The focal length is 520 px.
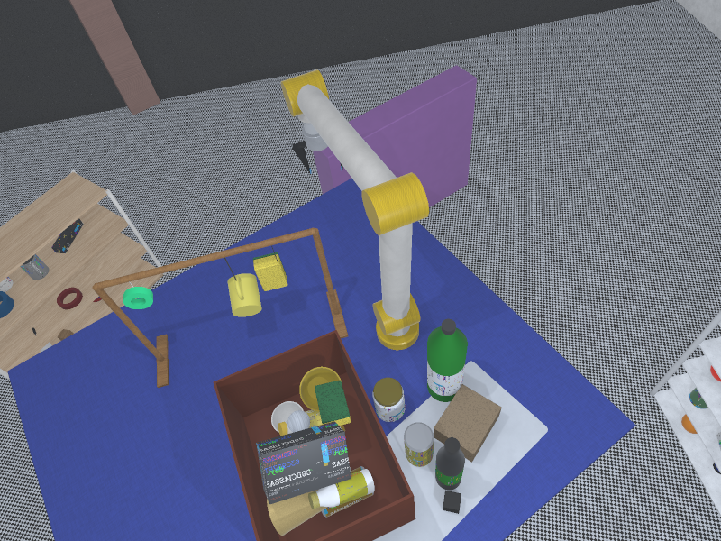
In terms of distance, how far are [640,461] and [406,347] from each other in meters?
1.223

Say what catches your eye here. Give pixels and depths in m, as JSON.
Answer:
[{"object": "sponge", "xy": [270, 271], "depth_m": 1.272}, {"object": "jar", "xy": [388, 399], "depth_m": 1.214}, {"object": "bottle", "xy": [445, 361], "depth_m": 1.128}, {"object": "box", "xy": [303, 462], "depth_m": 1.000}]

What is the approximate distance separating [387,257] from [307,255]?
1.985 feet

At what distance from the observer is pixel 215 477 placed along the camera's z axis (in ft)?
4.139

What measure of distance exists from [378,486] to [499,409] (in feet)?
1.093

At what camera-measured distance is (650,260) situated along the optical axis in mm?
2508

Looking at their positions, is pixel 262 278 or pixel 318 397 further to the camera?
pixel 262 278

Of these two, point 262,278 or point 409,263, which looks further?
point 262,278

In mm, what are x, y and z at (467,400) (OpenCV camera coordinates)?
(255, 311, 1243)

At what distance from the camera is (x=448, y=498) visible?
45.18 inches

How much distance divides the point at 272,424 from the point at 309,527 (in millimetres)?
251

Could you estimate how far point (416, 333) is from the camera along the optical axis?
4.592 ft

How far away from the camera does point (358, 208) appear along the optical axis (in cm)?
173.2

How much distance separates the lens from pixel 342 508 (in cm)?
115.3

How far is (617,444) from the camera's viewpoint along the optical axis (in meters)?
2.030

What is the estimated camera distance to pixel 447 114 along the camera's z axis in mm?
2422

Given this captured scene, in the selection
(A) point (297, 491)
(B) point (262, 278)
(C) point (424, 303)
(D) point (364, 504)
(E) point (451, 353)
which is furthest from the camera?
(C) point (424, 303)

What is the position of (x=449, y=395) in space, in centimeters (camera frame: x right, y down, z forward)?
(21.8, 30.6, 127.9)
